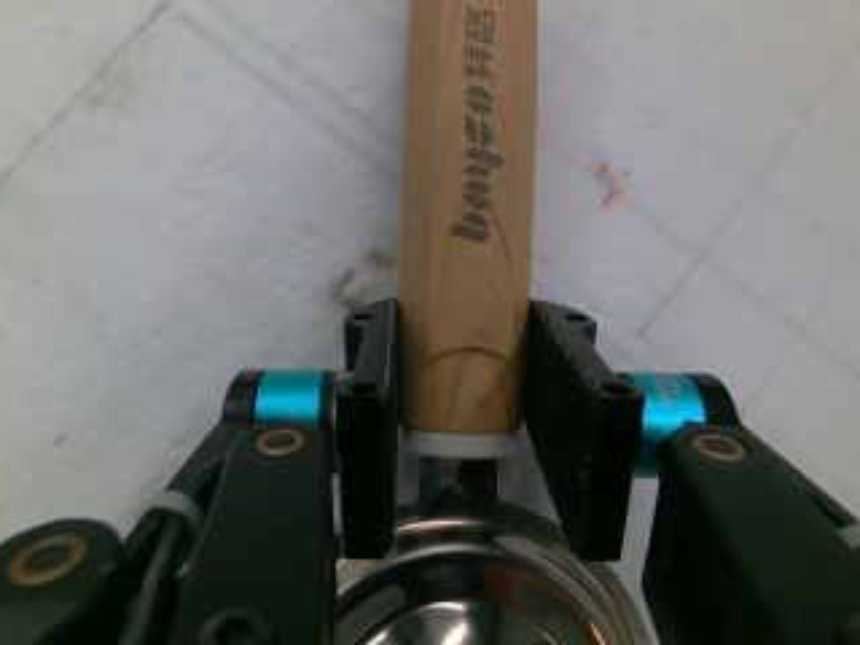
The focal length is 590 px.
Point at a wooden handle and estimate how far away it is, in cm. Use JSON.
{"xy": [468, 92], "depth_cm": 8.6}
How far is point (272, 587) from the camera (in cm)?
4.9
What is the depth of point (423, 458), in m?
0.091
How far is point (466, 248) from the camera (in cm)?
8.6
